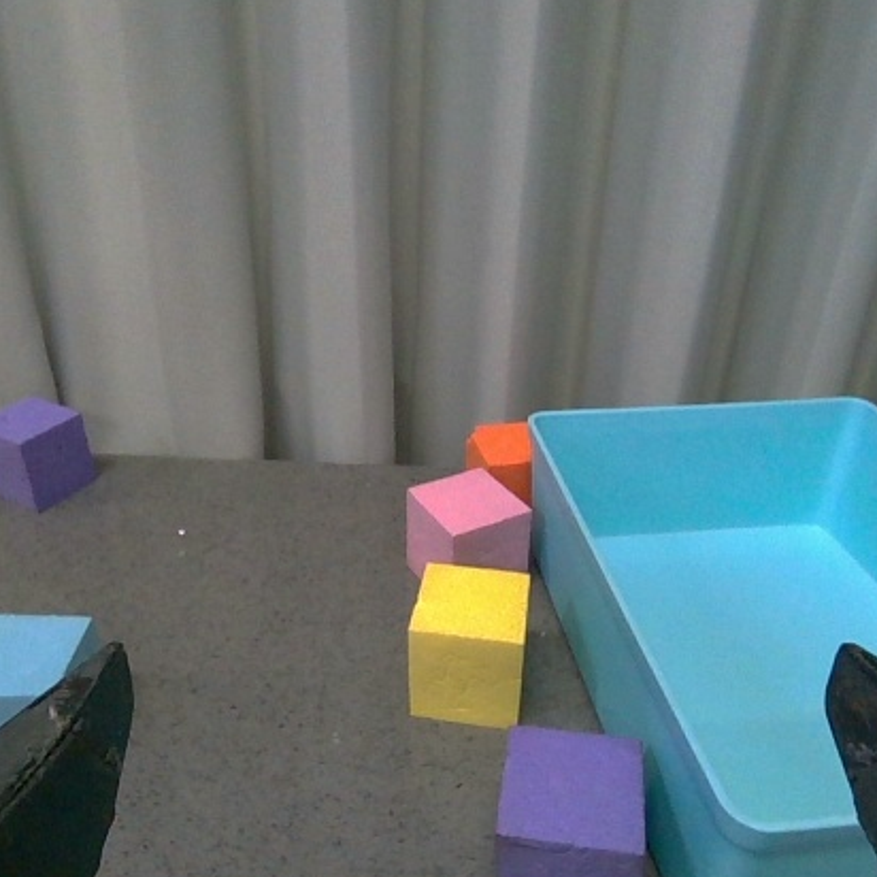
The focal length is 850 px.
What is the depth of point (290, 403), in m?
0.740
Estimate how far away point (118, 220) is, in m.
0.629
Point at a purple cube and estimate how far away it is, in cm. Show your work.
Position in the image: (569, 818)
Edge pixels: (496, 829), (643, 839)
Span in pixels = √((643 − 496)² + (839 − 829)²) = 147 px
Physical span ≈ 5.7 cm
Depth = focal length × physical span ÷ span in pixels = 850 × 5.7 ÷ 147 = 33.0 cm
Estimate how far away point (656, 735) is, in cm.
36.7
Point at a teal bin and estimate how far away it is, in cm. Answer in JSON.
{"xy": [720, 541], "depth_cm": 60.8}
